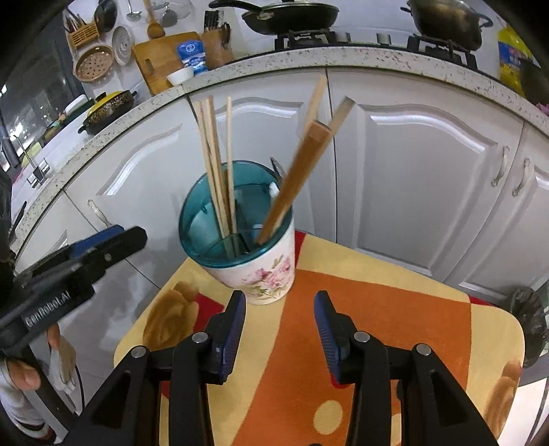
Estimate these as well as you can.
Question: Not the pixel distance, the real one: how far is point (140, 293) from point (337, 222)?
A) 0.328 metres
B) 0.706 metres
Answer: B) 0.706 metres

Question: Point (249, 414) — depth?
A) 0.180 metres
B) 0.112 metres
C) 0.070 metres
Answer: A) 0.180 metres

Question: Judging by depth only, is point (229, 163) nearer to the viewer than point (140, 293)?
A) No
B) Yes
Answer: B) Yes

Question: Tell me how much more distant point (337, 222) is than point (356, 297).
A) 0.662 metres
B) 0.427 metres
C) 1.594 metres
D) 1.027 metres
Answer: B) 0.427 metres

